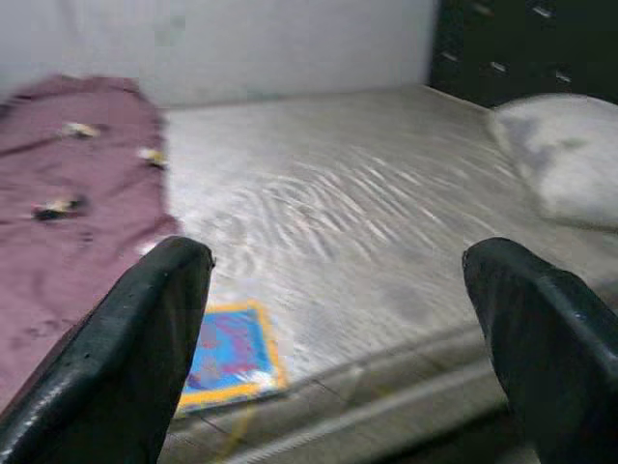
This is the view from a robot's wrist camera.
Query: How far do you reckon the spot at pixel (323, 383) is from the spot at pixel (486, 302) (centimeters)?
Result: 46.2 centimeters
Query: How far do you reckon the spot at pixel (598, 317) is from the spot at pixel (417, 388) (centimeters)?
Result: 54.4 centimeters
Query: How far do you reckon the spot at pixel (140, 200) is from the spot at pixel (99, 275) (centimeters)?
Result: 25.1 centimeters
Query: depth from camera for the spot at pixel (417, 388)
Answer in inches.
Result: 21.8 inches
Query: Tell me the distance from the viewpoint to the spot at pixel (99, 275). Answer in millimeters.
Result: 657 millimeters
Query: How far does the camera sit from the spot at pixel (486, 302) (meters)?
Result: 0.094 meters
